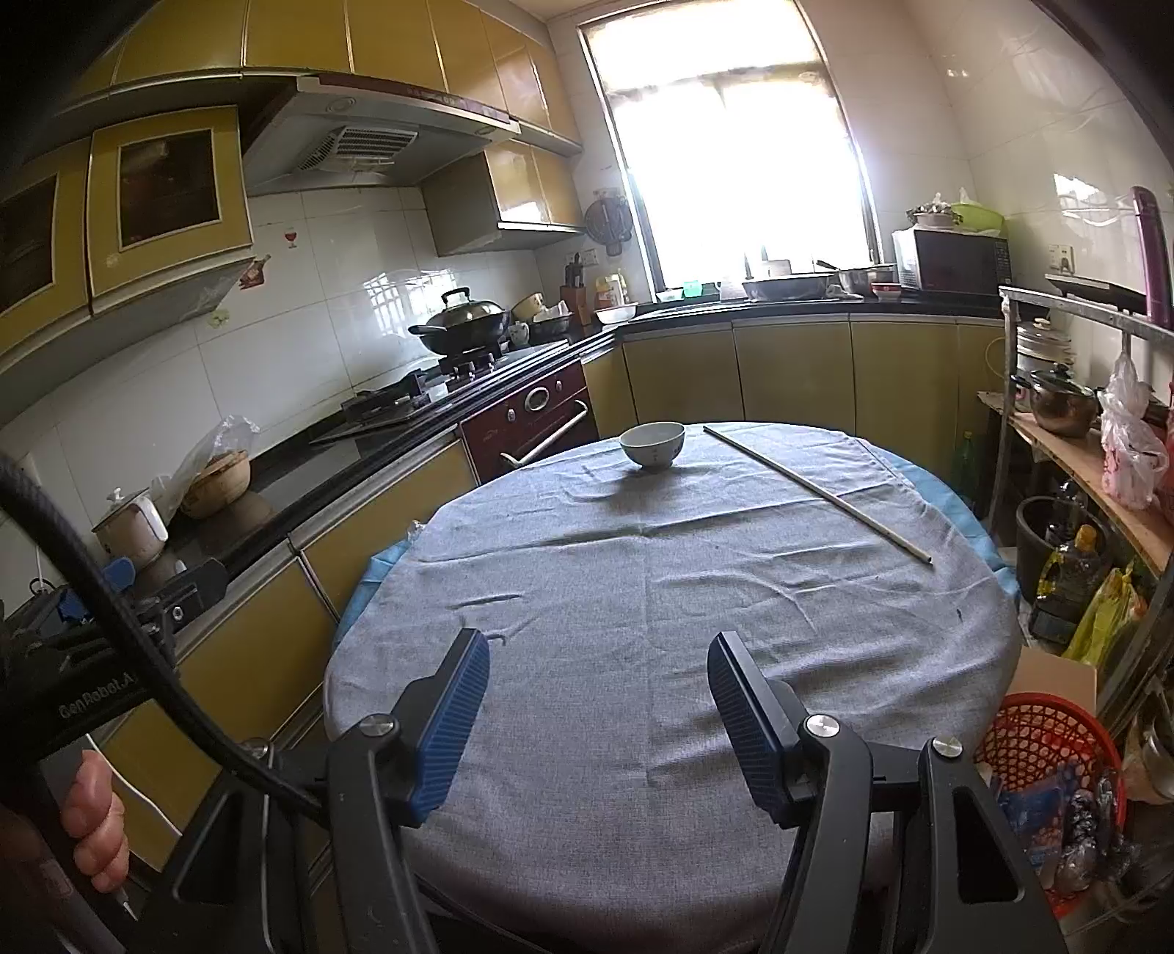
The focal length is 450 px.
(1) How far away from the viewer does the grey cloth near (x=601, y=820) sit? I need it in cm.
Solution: around 26.6 centimetres
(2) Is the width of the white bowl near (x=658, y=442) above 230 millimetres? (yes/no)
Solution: no
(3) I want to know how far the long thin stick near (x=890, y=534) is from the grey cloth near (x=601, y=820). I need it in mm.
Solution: around 432 millimetres
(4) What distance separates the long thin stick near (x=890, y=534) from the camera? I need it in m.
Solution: around 0.447 metres
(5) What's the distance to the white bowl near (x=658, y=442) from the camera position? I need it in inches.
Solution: around 28.0 inches
